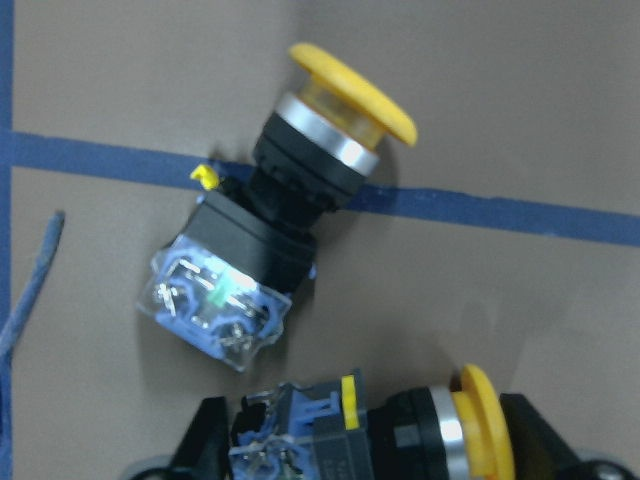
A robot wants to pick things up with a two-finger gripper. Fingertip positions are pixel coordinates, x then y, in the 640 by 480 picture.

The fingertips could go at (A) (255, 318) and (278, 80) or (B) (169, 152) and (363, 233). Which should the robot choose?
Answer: B

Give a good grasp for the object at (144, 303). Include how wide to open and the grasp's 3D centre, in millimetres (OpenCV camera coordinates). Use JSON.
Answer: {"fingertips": [[171, 138], [359, 262]], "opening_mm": 64, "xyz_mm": [-16, -11, 135]}

